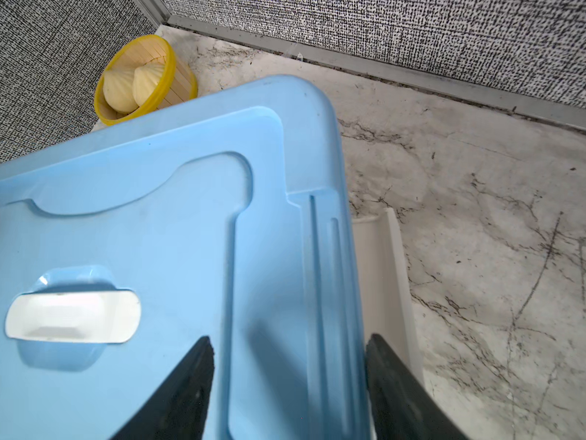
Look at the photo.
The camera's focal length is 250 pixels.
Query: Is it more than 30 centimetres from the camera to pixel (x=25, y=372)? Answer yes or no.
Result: No
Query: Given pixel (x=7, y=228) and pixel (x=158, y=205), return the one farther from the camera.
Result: Pixel (x=7, y=228)
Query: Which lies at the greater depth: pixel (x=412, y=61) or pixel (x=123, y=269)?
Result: Pixel (x=412, y=61)
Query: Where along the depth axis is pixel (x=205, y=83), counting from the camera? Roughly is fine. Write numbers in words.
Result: Forty-two centimetres
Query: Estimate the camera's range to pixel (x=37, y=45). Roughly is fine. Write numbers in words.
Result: Forty-three centimetres
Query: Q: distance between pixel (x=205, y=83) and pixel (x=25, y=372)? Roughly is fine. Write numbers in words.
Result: Forty-two centimetres
